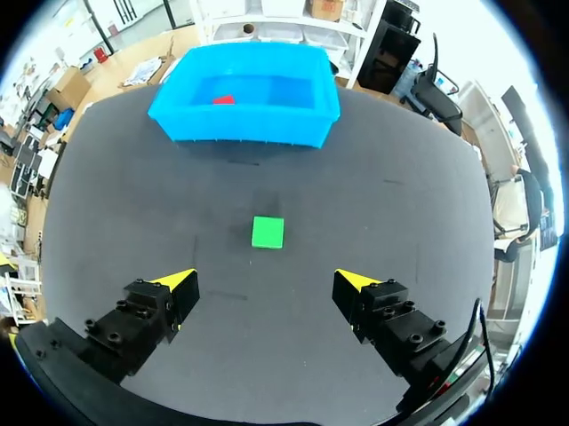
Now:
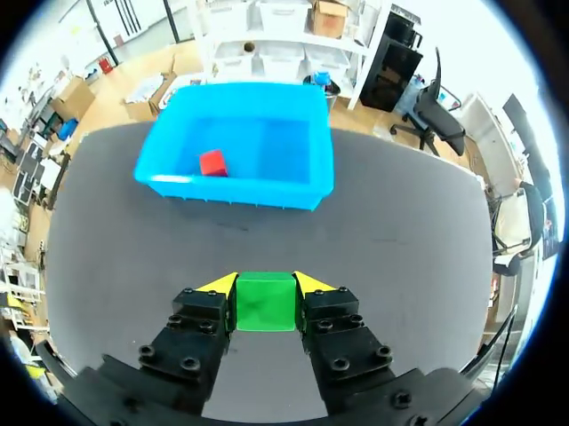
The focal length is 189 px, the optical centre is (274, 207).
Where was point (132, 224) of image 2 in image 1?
[138, 172]
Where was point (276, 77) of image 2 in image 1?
hidden
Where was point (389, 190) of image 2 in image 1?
[390, 140]
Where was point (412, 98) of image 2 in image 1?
[409, 80]
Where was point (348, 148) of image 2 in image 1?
[349, 104]
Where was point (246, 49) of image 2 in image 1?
[245, 30]
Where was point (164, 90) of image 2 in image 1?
[163, 71]
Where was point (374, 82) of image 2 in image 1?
[372, 64]
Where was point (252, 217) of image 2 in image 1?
[262, 154]
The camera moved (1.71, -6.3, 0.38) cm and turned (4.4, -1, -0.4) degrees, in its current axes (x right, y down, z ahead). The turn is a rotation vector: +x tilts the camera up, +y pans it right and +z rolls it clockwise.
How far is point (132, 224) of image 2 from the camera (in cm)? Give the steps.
In image 1: (138, 172)
Lens distortion: too large to triangulate
Estimated depth: about 22.8 cm
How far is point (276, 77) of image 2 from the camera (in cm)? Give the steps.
In image 1: hidden, so can't triangulate
Estimated depth: about 110.2 cm
